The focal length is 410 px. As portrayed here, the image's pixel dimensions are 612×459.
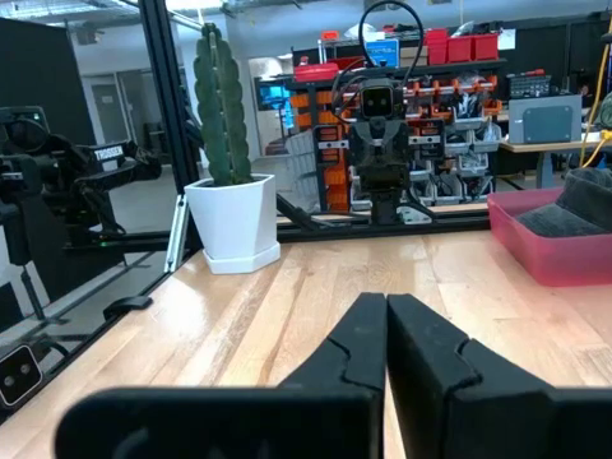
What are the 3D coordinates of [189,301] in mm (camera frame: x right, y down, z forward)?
(-158, 99, 586)

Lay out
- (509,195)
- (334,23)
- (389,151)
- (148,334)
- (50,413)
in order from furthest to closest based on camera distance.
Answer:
(334,23)
(509,195)
(389,151)
(148,334)
(50,413)

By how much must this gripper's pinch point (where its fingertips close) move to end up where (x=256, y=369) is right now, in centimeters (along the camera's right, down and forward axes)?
(-6.8, 11.8, 30.7)

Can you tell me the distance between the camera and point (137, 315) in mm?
562

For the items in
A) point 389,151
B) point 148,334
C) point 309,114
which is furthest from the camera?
point 309,114

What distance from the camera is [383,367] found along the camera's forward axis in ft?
0.21

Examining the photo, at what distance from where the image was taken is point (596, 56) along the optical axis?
12.513ft

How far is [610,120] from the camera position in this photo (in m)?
2.21

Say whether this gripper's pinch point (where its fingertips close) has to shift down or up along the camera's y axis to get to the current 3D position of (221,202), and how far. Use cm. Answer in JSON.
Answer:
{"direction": "up", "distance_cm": 5.9}

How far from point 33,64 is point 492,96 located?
8.162ft

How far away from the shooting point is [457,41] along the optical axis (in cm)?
204.5

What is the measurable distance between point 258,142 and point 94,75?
5.776ft

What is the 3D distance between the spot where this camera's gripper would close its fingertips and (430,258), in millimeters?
551

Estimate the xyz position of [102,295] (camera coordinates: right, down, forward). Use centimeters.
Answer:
(-136.4, 44.4, 293.1)

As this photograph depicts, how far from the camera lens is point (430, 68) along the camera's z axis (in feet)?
6.79

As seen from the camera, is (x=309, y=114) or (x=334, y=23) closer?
(x=309, y=114)

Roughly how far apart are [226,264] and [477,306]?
369 mm

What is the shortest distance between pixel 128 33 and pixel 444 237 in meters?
4.66

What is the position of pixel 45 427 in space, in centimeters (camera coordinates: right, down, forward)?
(-22.4, 17.1, 37.7)

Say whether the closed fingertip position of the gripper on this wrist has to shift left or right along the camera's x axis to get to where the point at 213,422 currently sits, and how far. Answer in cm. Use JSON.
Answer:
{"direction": "left", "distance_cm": 2.9}

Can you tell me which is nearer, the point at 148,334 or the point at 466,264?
the point at 148,334

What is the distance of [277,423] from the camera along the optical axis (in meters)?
0.04

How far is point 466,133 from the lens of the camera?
213.1 cm

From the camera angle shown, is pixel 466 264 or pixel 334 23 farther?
pixel 334 23

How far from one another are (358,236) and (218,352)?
0.37 meters

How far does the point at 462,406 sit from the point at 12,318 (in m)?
3.06

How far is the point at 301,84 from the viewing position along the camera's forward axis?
9.172ft
